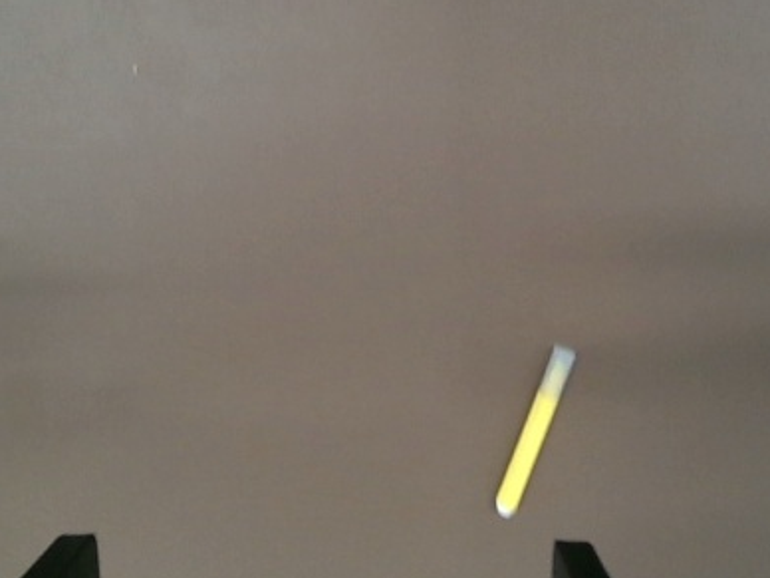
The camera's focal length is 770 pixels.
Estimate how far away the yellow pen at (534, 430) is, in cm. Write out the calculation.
Actual span ≈ 13.6 cm
Opposite edges: (502, 514), (567, 348)
Span in pixels = √((567 − 502)² + (514 − 348)²) = 178 px
Distance from the camera = focal length × actual span / span in pixels = 770 × 13.6 / 178 = 58.8 cm
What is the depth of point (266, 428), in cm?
57.7
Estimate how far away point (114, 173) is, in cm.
54.5
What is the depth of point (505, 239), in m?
0.531
